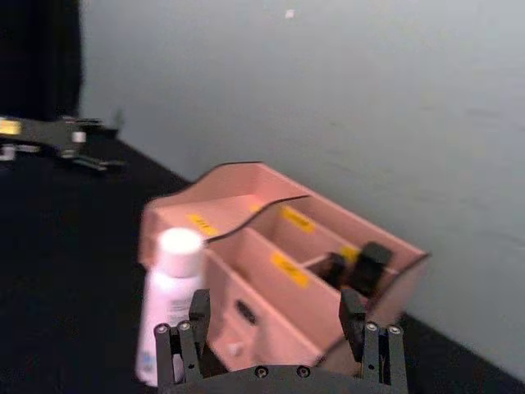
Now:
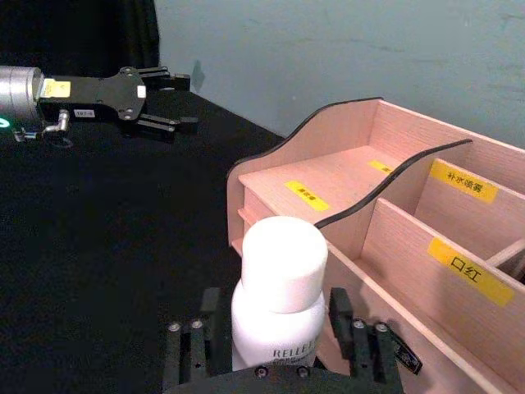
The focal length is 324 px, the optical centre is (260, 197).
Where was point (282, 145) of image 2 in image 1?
[189, 189]
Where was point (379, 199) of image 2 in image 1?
[247, 228]
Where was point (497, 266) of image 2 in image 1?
[306, 267]
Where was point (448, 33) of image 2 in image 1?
[303, 126]
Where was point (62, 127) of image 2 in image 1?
[11, 158]
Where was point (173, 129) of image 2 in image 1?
[102, 168]
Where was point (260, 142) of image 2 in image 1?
[172, 184]
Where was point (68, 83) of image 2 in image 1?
[16, 123]
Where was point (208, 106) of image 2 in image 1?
[128, 149]
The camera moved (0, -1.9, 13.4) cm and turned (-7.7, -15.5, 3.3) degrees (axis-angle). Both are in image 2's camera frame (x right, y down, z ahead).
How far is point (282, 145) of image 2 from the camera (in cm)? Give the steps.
In image 1: (189, 189)
Lens distortion: small
With the camera's turn undone = (189, 189) rotated by (7.7, 15.5, -3.3) degrees = (276, 147)
Shift in x = 276 - 282 = -6 px, too small to triangulate
Depth ≈ 31.5 cm
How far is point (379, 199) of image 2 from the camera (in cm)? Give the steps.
In image 1: (247, 228)
Lens distortion: small
With the camera's turn undone = (247, 228) rotated by (7.7, 15.5, -3.3) degrees = (337, 182)
Shift in x = 337 - 379 = -42 px
Pixels from centre = 337 - 260 = 77 px
Depth = (focal length × move right - pixels from centre × move ahead) / shift = (324 × 0 - 77 × 13.4) / (-42) = (0 - 1031.8) / (-42) = -1031.8 / (-42) = 24.6 cm
